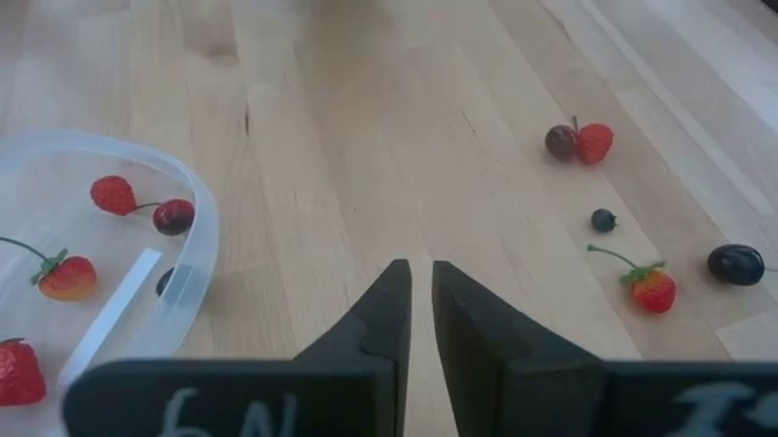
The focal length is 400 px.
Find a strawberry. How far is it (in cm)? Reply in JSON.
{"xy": [22, 384], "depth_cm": 20.7}
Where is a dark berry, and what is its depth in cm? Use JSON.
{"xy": [174, 213], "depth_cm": 24.9}
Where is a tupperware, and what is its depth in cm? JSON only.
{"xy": [128, 322], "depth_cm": 23.6}
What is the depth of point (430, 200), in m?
0.277
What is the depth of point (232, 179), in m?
0.290
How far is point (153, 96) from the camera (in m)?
0.332
